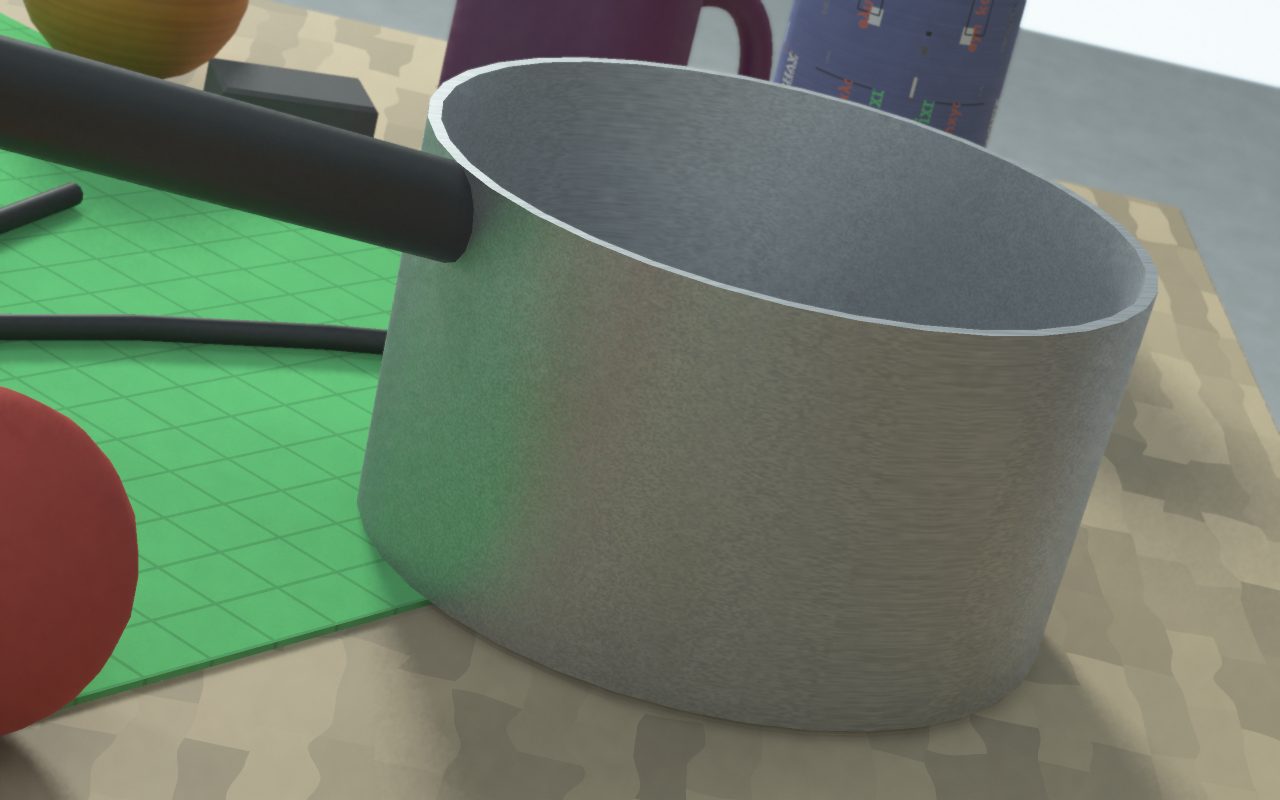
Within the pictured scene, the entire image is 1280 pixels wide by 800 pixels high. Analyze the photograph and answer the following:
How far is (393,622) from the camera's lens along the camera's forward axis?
710mm

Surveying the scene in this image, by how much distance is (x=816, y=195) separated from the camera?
82.6 cm

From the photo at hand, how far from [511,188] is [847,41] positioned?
0.274 m

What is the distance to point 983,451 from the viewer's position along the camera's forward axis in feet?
2.258

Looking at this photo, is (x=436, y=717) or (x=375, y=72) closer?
(x=436, y=717)

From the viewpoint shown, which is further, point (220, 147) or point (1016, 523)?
point (1016, 523)

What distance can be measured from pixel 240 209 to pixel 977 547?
0.565ft

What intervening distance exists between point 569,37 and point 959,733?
0.258 meters

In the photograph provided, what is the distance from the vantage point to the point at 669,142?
2.687 ft

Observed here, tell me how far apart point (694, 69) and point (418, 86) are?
0.950ft

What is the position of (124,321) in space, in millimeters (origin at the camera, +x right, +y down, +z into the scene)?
(-129, -20, 815)

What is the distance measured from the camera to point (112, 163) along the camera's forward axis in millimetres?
655

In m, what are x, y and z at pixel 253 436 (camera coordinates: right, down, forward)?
(-0.093, 0.009, 0.782)

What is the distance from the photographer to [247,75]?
0.974 metres

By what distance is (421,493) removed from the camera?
719 millimetres

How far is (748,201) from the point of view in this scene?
82.8 centimetres

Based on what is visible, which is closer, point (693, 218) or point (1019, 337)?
point (1019, 337)
